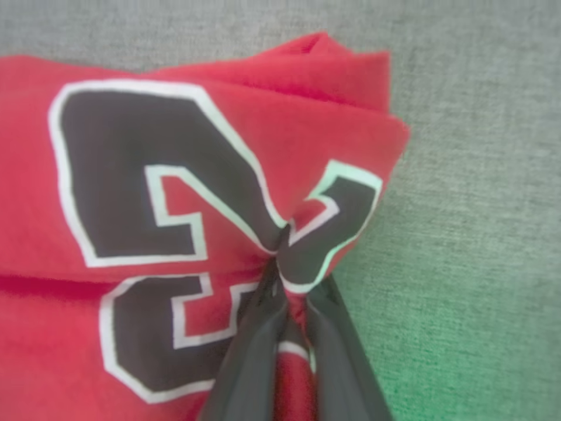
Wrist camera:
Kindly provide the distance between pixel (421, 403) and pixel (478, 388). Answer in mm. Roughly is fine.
about 18 millimeters

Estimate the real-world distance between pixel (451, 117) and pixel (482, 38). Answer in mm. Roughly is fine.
about 28 millimeters

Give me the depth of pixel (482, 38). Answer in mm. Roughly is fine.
about 88 millimeters

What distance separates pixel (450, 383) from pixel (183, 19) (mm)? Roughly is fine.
about 155 millimeters

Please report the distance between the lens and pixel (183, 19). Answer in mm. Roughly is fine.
about 105 millimeters

